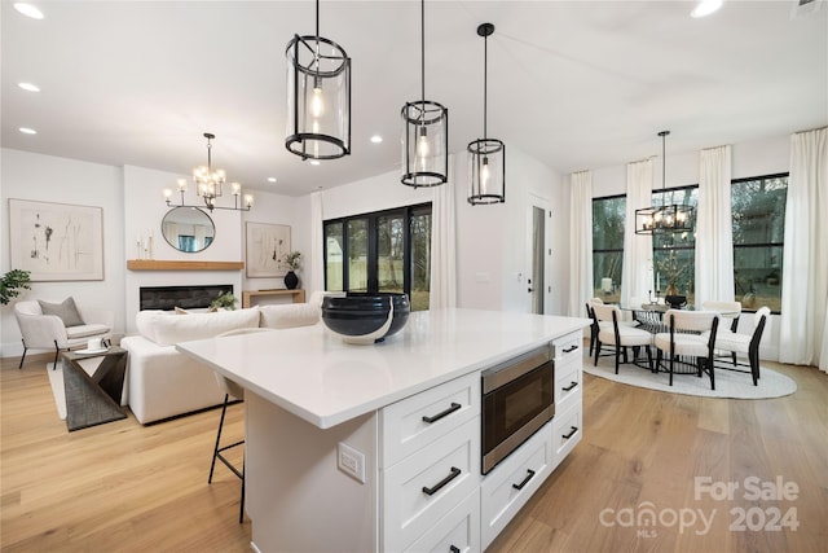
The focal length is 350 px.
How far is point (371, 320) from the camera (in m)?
1.496
